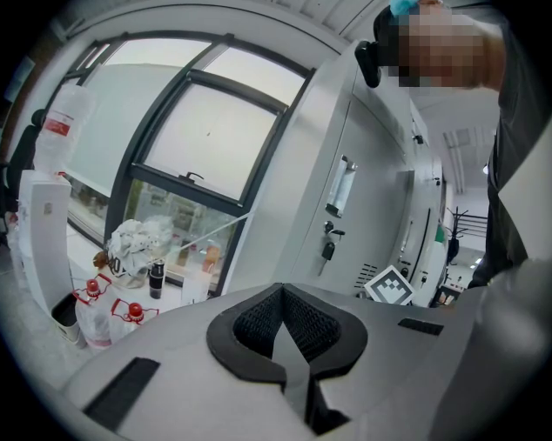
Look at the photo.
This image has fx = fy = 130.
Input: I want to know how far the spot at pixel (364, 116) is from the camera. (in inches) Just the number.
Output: 8.4
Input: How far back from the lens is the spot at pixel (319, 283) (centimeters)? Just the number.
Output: 21.9
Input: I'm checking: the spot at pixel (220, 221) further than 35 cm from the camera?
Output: yes
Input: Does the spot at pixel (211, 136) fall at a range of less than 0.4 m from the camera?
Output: no
